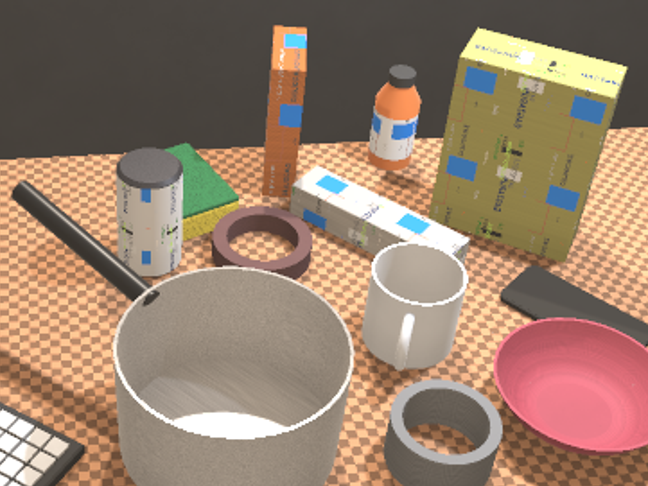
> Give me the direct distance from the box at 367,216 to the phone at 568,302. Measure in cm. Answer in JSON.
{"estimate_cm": 22.4}
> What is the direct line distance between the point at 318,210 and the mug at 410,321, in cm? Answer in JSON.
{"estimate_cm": 23.8}
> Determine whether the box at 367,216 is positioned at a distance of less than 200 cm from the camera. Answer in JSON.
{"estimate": true}
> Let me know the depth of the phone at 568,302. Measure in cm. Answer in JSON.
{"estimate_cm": 120.6}
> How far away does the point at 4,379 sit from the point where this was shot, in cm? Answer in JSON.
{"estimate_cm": 105.9}
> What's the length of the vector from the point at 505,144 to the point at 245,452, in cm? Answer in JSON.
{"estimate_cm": 47.6}
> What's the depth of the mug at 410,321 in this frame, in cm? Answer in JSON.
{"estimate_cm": 106.5}
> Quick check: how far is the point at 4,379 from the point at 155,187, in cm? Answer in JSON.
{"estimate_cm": 23.0}
